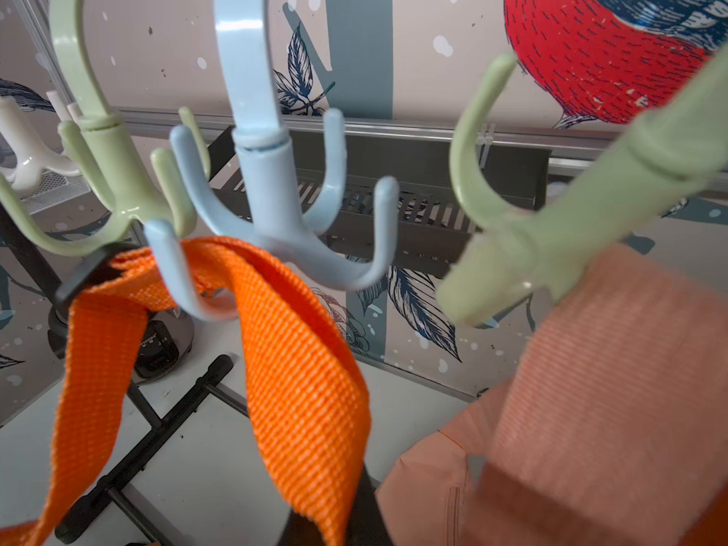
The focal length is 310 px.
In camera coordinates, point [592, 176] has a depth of 7.0 cm.
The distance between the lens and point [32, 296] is 55.5 cm.
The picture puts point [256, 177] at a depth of 8.1 cm.
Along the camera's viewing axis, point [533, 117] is 35.2 cm out.
